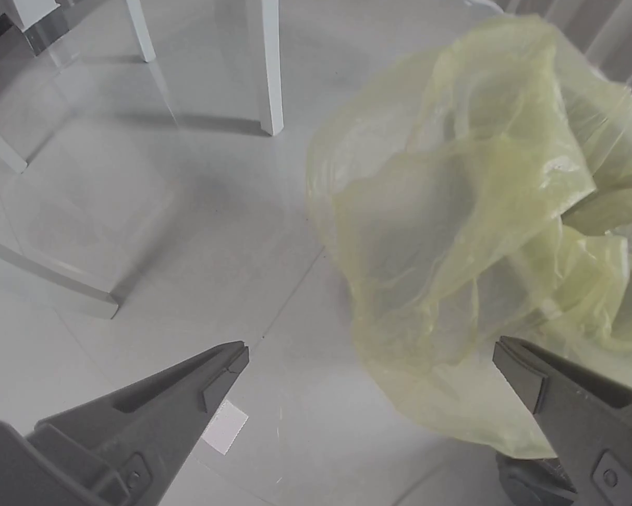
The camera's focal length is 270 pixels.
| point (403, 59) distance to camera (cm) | 48 |
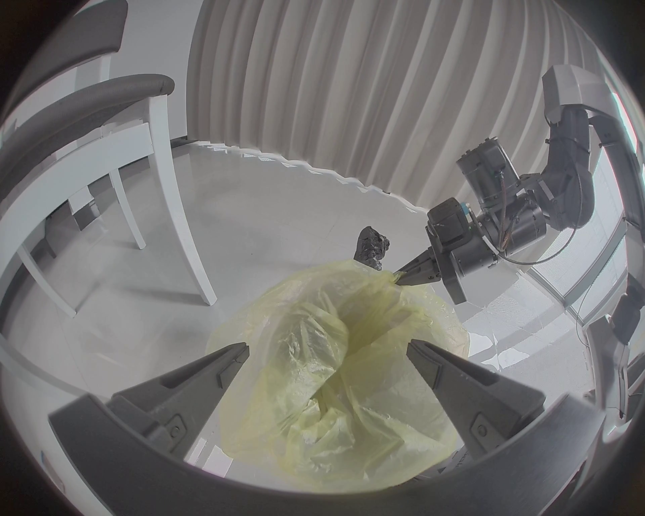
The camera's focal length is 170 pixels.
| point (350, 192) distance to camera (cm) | 106 |
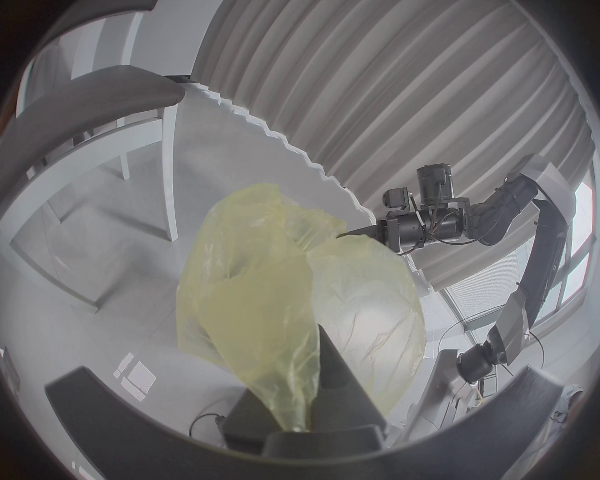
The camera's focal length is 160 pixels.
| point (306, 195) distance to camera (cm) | 98 |
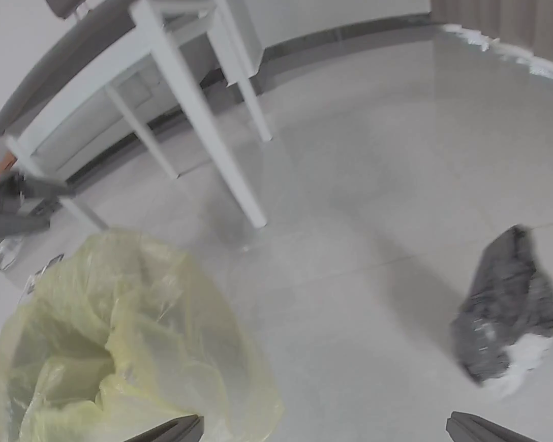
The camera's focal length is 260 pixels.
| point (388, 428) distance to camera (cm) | 24 |
